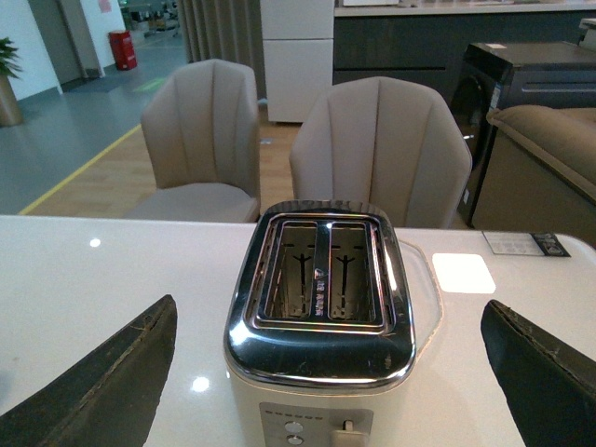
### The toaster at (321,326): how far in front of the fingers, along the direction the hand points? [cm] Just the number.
13.9

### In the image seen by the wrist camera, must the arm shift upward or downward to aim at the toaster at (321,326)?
down

